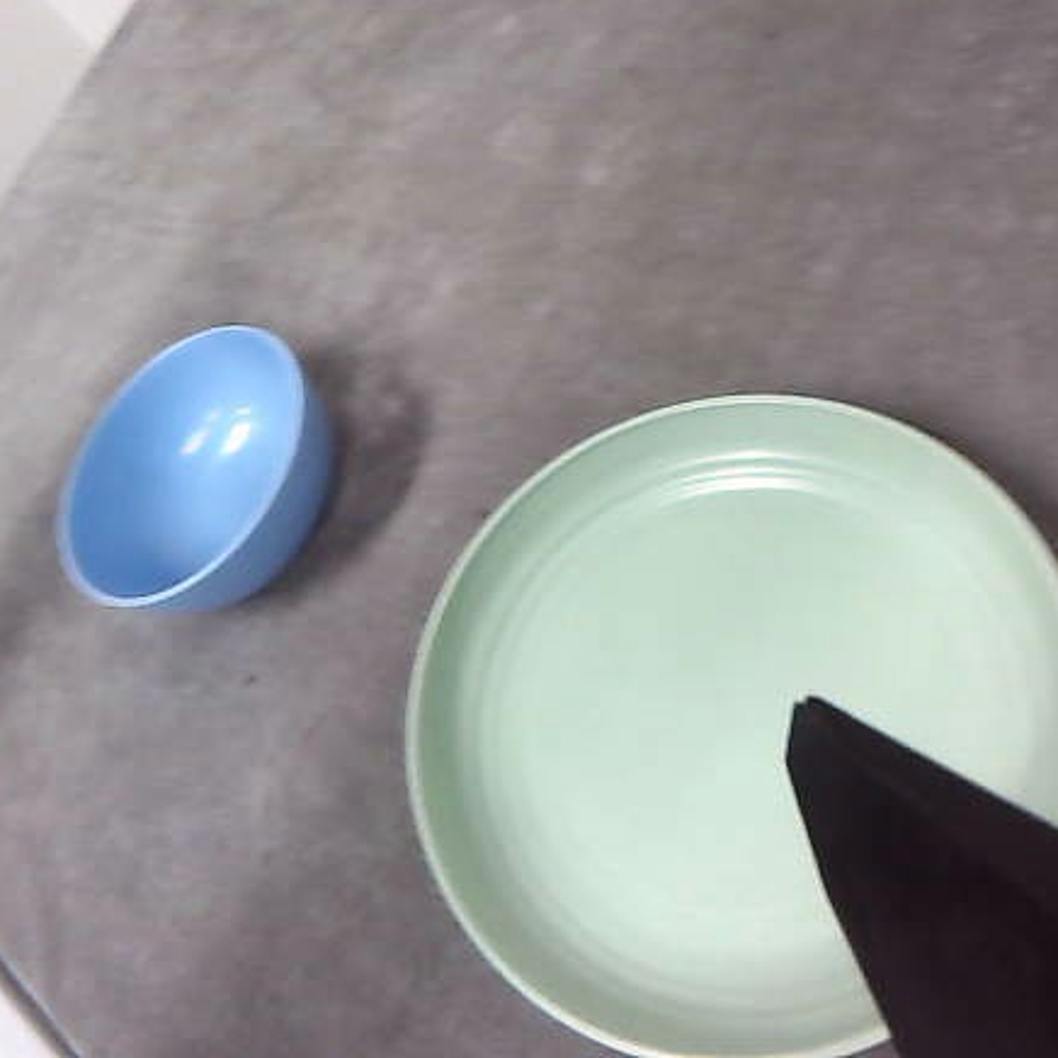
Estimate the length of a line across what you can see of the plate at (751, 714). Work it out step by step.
Real span ~ 19.5 cm
Edge pixels: (505, 976), (973, 467)
Apparent span = sqrt((973 - 505)**2 + (976 - 467)**2) = 691 px
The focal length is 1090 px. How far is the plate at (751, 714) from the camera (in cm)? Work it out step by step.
Distance from the camera = focal length * real span / apparent span = 1090 * 19.5 / 691 = 30.8 cm
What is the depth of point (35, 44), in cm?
147.1
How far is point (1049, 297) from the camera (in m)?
0.34
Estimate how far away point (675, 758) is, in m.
0.34
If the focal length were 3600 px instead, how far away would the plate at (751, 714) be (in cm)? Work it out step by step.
Distance from the camera = focal length * real span / apparent span = 3600 * 19.5 / 691 = 101.6 cm
